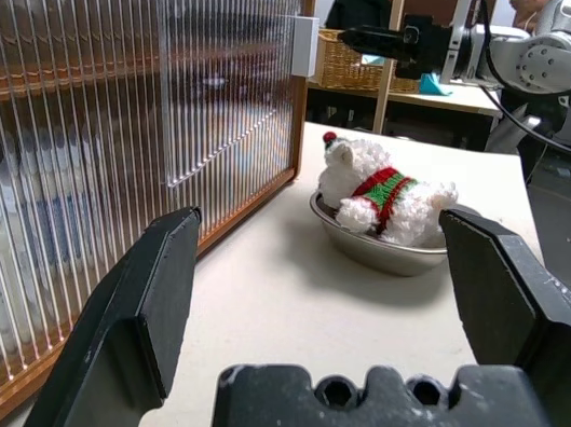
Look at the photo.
what's the gap in depth from the surface at (269, 389) to the surface at (73, 189)
[A] 9.6 centimeters
[B] 33.4 centimeters
[C] 18.0 centimeters

C

what's the gap in depth from the surface at (122, 150) to the surface at (220, 119)
[A] 4.8 centimeters
[B] 9.7 centimeters
[C] 19.7 centimeters

B

what's the gap in depth from the surface at (318, 270) to the surface at (243, 209)
[A] 1.5 centimeters
[B] 3.3 centimeters
[C] 7.0 centimeters

C

Give me the depth of the surface at (28, 315).
[A] 23.3 centimeters
[B] 14.7 centimeters
[C] 58.9 centimeters
[D] 37.1 centimeters

A

